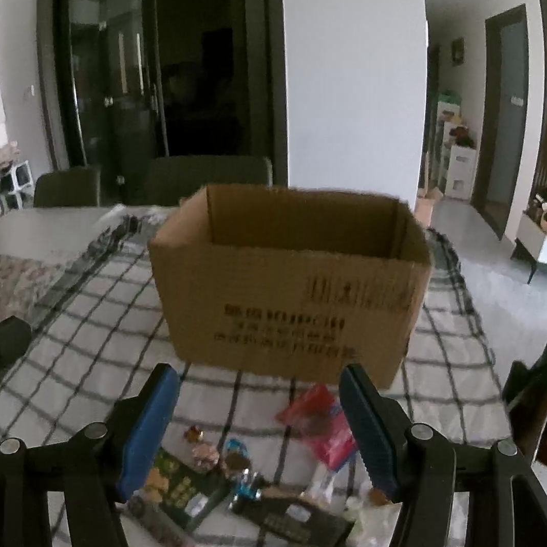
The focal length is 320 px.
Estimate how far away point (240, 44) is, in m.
1.254
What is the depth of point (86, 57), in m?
1.337
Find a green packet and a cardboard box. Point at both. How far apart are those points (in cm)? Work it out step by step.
Green packet: at (186, 493), depth ≈ 20.4 cm
Cardboard box: at (275, 282), depth ≈ 24.1 cm
Difference across the image ≈ 17.9 cm
Depth difference = 24.1 - 20.4 = 3.7 cm
Total distance = sqrt(difference across the image^2 + depth difference^2) = sqrt(17.9^2 + 3.7^2) = 18.3 cm
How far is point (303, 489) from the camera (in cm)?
21.5
